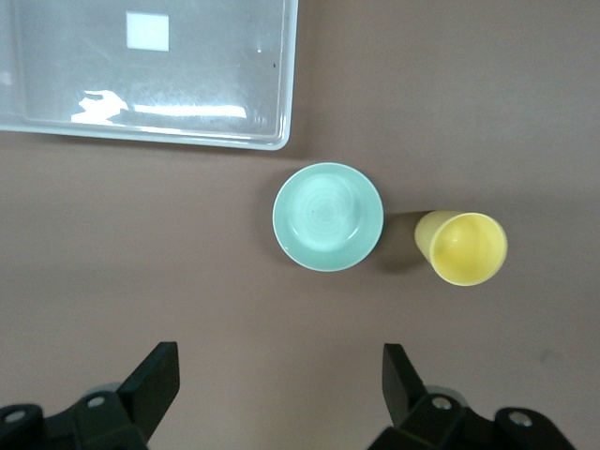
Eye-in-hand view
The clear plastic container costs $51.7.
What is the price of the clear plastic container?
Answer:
$51.7
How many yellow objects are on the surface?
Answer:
There is one yellow object.
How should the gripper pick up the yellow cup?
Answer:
Gently, without squeezing too hard
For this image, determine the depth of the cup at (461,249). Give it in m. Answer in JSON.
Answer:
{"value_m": 0.418}
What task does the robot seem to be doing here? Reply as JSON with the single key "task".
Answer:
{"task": "picking up or sorting tableware"}
